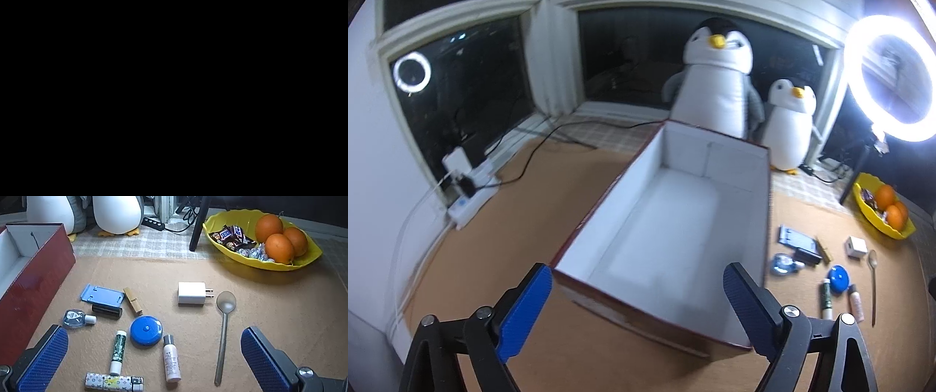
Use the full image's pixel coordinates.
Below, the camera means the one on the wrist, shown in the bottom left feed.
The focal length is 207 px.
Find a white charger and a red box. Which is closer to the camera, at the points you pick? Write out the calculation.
White charger: at (192, 293), depth: about 34.5 cm
Red box: at (19, 292), depth: about 27.0 cm
Comparison: 27.0 < 34.5
Answer: red box
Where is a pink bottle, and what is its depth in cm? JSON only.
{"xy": [171, 361], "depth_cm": 26.2}
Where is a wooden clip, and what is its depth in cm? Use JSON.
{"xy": [133, 301], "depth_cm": 35.1}
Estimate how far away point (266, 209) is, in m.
0.547
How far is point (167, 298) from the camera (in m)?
0.367
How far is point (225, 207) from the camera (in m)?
0.565
